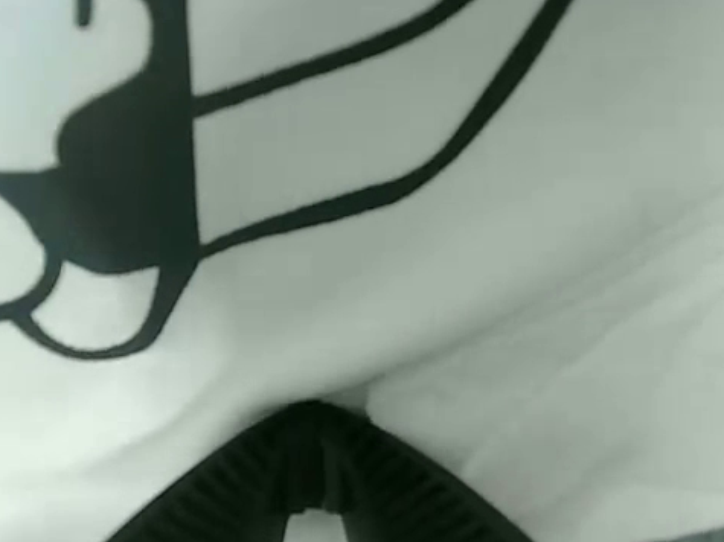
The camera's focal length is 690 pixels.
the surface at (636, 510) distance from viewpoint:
13.3 centimeters
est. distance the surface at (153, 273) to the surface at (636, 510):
10.2 centimeters
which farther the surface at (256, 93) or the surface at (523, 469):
the surface at (523, 469)
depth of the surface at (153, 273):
11.1 centimeters
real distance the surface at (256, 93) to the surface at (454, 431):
6.6 centimeters
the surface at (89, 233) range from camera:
10.8 centimeters
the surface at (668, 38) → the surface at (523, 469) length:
7.3 centimeters
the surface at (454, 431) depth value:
12.0 centimeters
